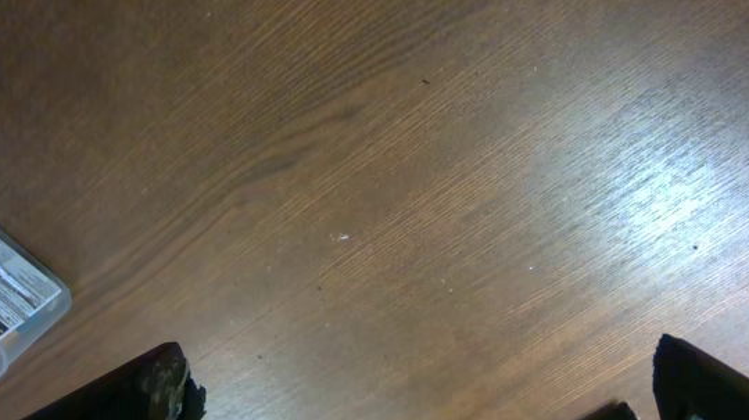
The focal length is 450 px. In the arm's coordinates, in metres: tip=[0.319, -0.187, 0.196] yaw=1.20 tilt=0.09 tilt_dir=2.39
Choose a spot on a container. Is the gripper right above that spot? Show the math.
Container: at (17, 297)
Going straight down, the gripper lands at: (394, 150)
Gap right in the image ≈ -0.236 m
Gap up in the image ≈ -0.084 m
Image right, in the arm's axes = (cos(yaw), sin(yaw)) = (cos(1.20), sin(1.20)) = (0.362, 0.932)
Image up, in the arm's axes = (-sin(yaw), cos(yaw)) = (-0.932, 0.362)
Move = gap right * image right + gap up * image up = -0.236 * (0.362, 0.932) + (-0.084) * (-0.932, 0.362) = (-0.007, -0.250) m
Goal = tip + move = (0.319, -0.187) + (-0.007, -0.250) = (0.312, -0.437) m
Distance to move = sqrt((-0.007)^2 + (-0.250)^2) = 0.250 m
Lined up (within 0.02 m)? 0.250 >= 0.02, so no
